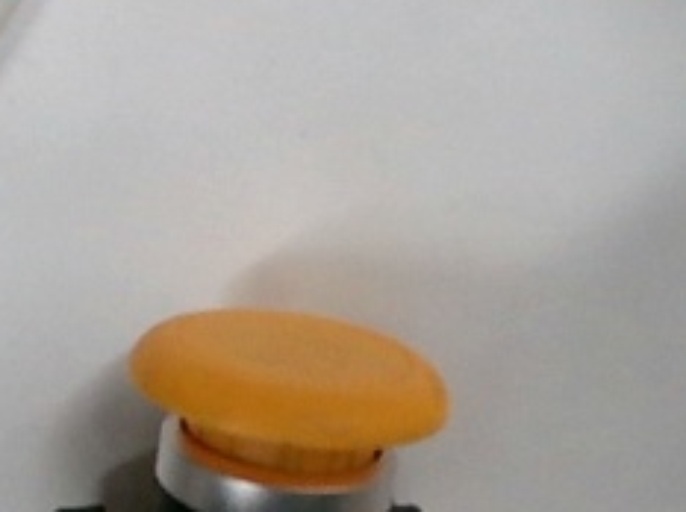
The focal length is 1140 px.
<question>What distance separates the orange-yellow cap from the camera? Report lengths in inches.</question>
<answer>5.2 inches</answer>
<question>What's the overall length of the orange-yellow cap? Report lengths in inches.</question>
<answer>1.5 inches</answer>
